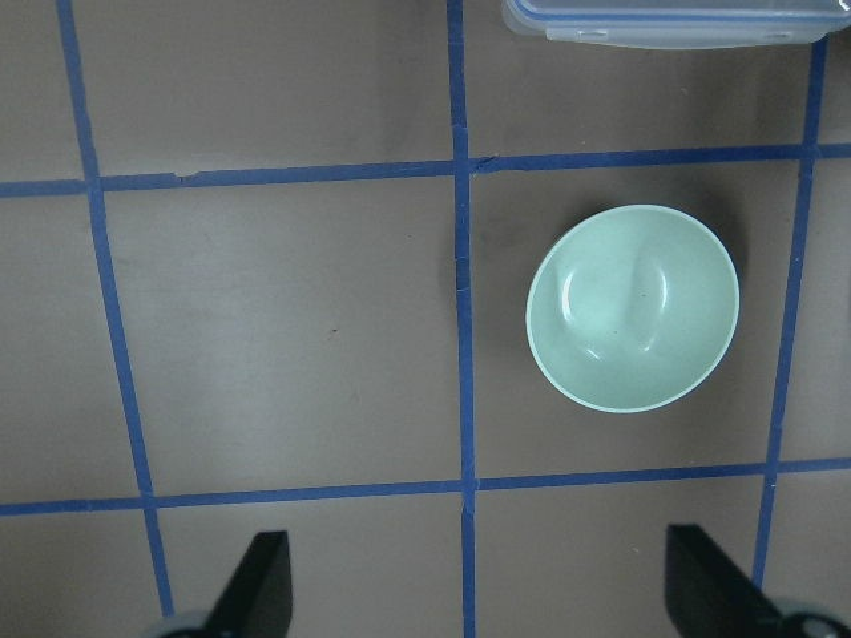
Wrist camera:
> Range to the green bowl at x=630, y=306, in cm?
Close to 43.9 centimeters.
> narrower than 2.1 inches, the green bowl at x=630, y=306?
No
